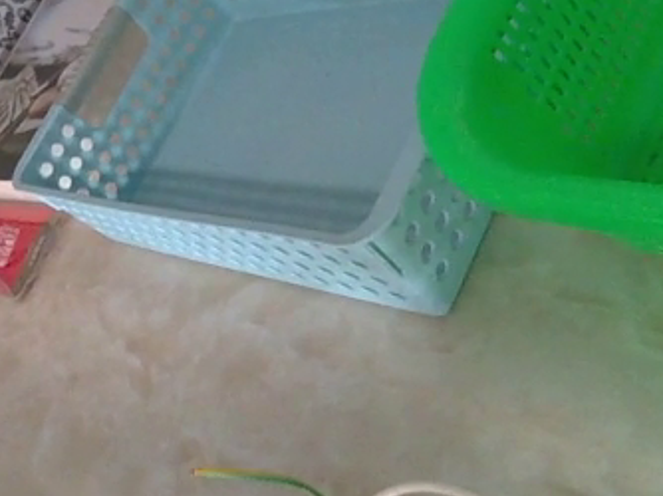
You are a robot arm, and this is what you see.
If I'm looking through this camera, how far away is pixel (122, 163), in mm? 521 mm or so.
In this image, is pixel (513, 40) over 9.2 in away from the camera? yes
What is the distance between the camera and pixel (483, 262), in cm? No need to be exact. About 36 cm from the camera.
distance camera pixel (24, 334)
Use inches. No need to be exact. Its depth is about 21 in.
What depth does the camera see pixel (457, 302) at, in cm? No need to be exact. That's 36 cm.
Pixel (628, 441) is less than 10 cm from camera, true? no
